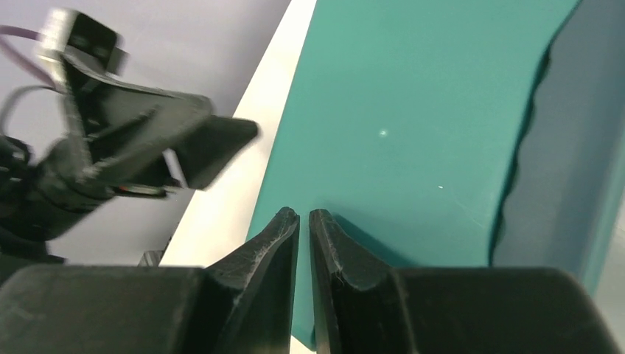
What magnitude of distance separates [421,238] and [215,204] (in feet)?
1.35

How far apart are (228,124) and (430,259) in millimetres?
173

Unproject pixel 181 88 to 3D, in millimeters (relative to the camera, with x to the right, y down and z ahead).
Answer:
(-205, -139, 506)

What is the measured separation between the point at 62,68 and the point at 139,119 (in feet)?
0.23

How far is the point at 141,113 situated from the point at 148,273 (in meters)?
0.19

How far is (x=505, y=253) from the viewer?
0.11 meters

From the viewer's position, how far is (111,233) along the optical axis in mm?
565

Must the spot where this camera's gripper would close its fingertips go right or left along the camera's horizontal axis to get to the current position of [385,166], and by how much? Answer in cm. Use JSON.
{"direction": "right", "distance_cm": 3.6}

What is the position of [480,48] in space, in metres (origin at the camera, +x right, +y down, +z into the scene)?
(0.070, -0.052, 0.129)

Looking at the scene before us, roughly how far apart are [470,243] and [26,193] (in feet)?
0.98

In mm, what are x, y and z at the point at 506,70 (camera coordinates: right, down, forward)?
(77, -41, 123)

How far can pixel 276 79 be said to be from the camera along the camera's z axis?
1.485 ft

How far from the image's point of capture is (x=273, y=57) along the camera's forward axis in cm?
46.8

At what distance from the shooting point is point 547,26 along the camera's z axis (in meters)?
0.12

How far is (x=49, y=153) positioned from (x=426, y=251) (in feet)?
0.88

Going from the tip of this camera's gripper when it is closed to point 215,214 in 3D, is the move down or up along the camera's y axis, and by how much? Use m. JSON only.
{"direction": "down", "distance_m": 0.042}

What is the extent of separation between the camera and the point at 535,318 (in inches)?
1.20

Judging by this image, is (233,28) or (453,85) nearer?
(453,85)

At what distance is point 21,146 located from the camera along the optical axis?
0.783ft

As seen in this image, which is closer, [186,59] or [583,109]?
[583,109]

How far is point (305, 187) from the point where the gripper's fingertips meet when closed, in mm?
20

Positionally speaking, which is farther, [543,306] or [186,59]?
[186,59]

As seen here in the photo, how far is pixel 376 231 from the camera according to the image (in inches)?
5.37

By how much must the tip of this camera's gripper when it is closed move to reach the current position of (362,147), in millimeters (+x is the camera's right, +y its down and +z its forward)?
(27, -32, 1)

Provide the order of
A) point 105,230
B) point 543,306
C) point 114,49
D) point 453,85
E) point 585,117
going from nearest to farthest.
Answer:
1. point 543,306
2. point 585,117
3. point 453,85
4. point 114,49
5. point 105,230

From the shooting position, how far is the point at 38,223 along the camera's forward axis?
0.24 metres

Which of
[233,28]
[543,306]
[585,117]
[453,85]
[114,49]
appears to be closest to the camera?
[543,306]
